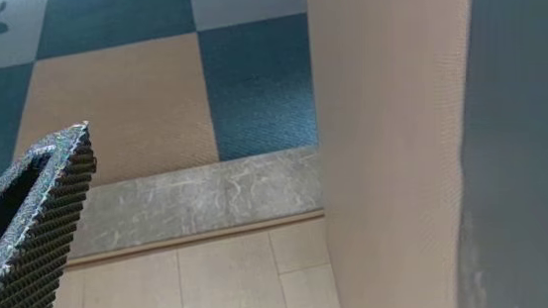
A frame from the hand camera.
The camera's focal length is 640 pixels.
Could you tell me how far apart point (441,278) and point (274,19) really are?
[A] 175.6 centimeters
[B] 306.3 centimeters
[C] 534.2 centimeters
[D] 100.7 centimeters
[A]

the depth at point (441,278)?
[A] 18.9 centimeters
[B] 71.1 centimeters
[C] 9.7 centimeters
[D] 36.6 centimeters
[D]

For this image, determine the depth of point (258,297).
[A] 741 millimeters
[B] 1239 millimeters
[B]

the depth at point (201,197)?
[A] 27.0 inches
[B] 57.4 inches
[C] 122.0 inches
[B]

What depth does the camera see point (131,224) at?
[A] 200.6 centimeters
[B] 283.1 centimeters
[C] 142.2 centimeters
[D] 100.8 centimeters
[C]

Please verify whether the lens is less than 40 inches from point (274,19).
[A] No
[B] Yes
[A]

